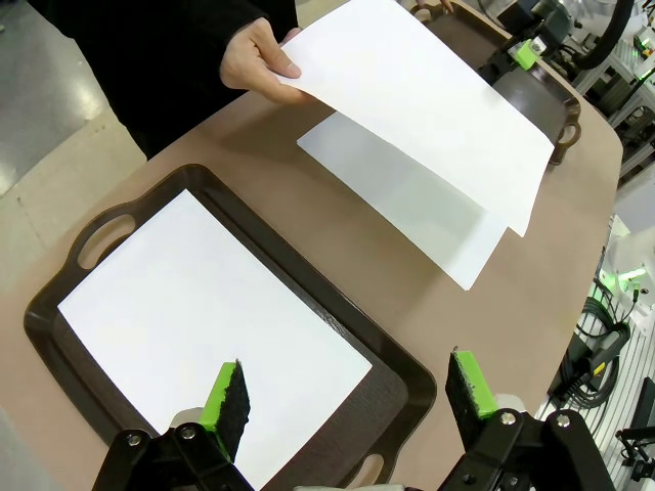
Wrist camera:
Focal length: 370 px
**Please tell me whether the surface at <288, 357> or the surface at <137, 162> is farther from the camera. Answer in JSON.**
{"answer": "surface at <137, 162>"}

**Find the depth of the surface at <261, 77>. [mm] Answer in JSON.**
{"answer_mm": 316}

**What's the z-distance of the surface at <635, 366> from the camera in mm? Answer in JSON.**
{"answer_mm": 636}

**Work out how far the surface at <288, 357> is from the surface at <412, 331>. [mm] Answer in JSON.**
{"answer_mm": 147}

